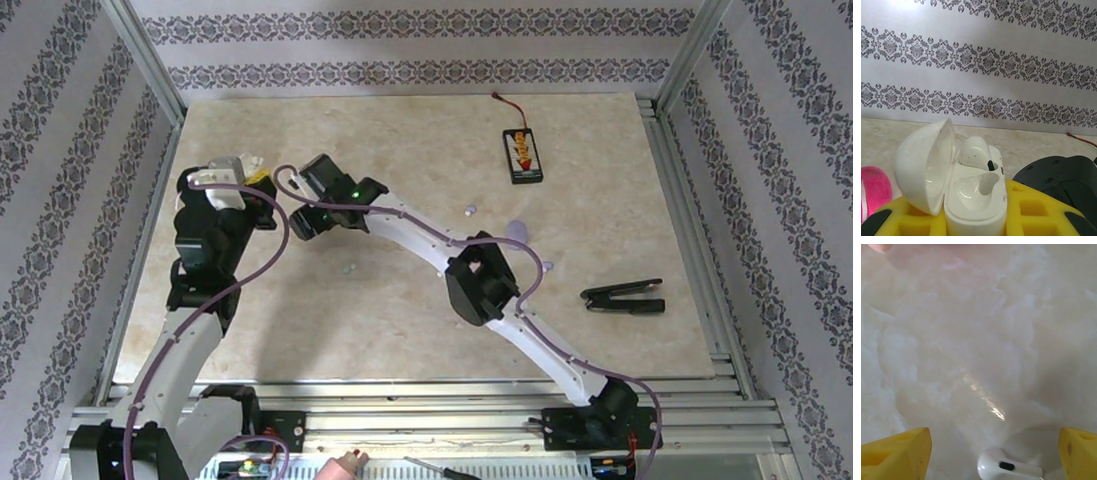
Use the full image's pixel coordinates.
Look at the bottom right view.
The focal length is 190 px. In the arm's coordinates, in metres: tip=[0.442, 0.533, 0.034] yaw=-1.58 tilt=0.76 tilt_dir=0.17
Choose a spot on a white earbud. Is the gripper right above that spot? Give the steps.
White earbud: pixel (1008, 470)
Spot straight below the gripper: (999, 435)
Gap right in the picture ~ 0.006 m
Gap up in the picture ~ -0.016 m
Picture right, in the arm's axes = (cos(yaw), sin(yaw)) = (cos(-1.58), sin(-1.58)) = (-0.009, -1.000)
Picture up, in the arm's axes = (-sin(yaw), cos(yaw)) = (1.000, -0.009)
Move = gap right * picture right + gap up * picture up = 0.006 * (-0.009, -1.000) + (-0.016) * (1.000, -0.009) = (-0.016, -0.006) m
New position = tip + move = (0.442, 0.533) + (-0.016, -0.006) = (0.426, 0.527) m
Distance to move = sqrt((-0.016)**2 + (-0.006)**2) = 0.017 m
Lined up (within 0.02 m)? 0.017 < 0.02, so yes
